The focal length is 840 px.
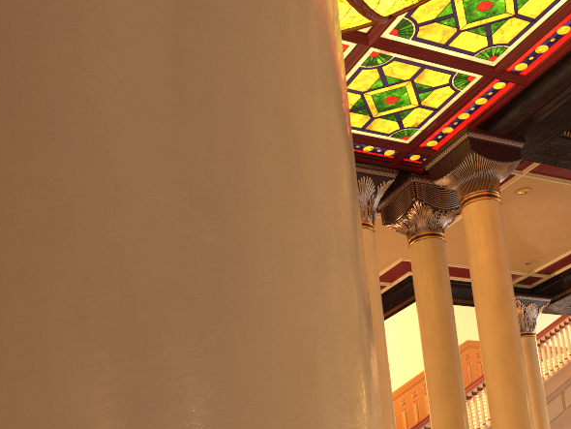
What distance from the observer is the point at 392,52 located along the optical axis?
705 centimetres

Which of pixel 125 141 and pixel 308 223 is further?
pixel 308 223

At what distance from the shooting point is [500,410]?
687 centimetres

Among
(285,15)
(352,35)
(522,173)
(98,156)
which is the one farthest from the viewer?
(522,173)

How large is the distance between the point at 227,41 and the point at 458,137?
7.40 m

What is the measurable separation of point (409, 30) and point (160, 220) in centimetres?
665

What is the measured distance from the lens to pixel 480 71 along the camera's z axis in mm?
7393

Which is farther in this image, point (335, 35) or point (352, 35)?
point (352, 35)

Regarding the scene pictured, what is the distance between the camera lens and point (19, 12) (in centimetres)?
53

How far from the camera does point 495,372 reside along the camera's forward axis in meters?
7.02

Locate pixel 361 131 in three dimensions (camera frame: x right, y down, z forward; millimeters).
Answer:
(691, -745, 8140)

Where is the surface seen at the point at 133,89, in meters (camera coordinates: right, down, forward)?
(-0.09, -0.07, 0.51)

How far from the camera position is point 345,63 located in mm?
7162

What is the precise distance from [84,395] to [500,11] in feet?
22.3

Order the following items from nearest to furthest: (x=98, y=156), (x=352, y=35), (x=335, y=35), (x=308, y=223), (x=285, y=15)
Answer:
(x=98, y=156) → (x=308, y=223) → (x=285, y=15) → (x=335, y=35) → (x=352, y=35)

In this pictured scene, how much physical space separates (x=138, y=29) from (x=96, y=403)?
228mm

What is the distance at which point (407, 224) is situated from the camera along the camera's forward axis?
8.48 m

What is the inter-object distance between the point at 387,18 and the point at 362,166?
72.2 inches

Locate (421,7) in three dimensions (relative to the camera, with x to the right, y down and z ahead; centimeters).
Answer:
(98, -149, 668)

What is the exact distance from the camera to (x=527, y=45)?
715 centimetres

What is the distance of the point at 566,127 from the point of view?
309 inches

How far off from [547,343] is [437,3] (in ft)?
31.7

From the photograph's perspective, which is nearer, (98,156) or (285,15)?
(98,156)
